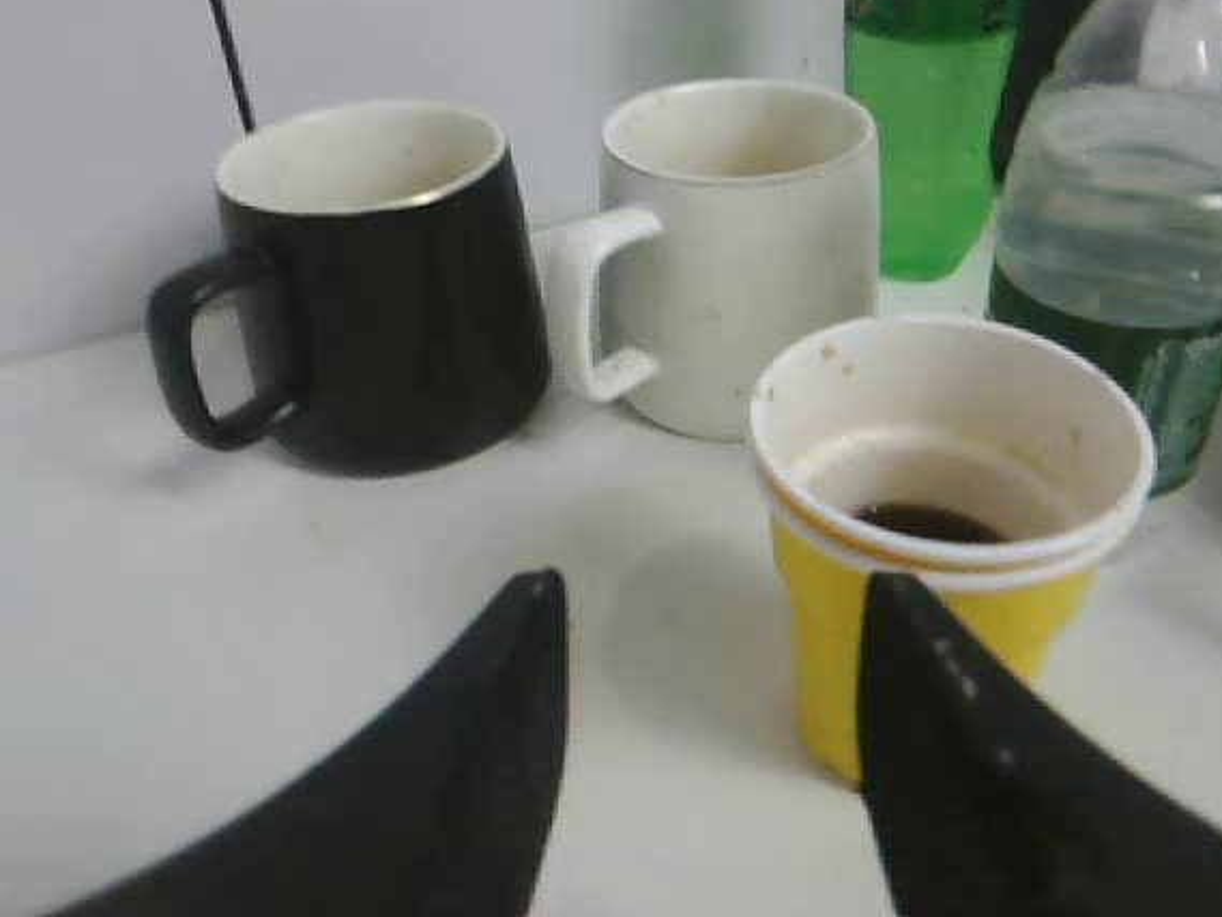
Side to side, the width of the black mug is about 104 mm.
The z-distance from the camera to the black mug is 277 mm.
